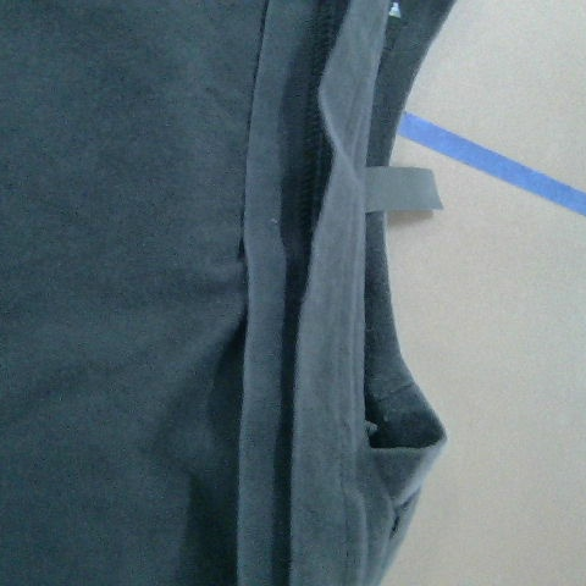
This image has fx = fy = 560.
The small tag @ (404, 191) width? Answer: 1.6 cm.
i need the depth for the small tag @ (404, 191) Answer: 20.4 cm.
